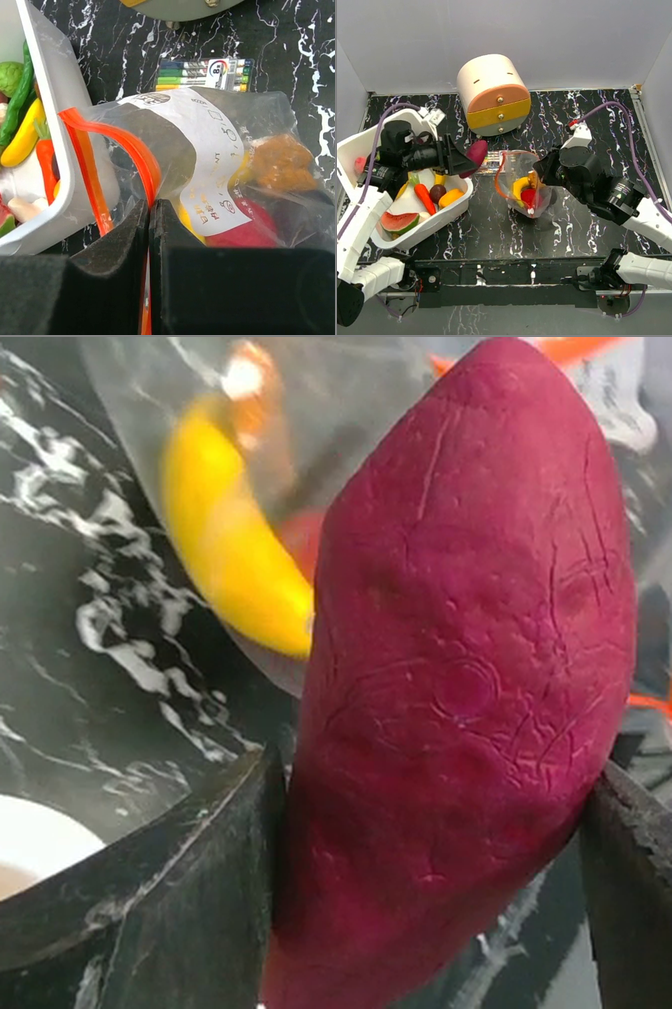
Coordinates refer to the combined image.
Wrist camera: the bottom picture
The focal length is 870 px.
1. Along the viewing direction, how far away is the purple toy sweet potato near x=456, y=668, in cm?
around 11.3 cm
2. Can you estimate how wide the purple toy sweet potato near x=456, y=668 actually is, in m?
around 0.045 m
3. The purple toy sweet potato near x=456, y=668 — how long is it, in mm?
around 96 mm
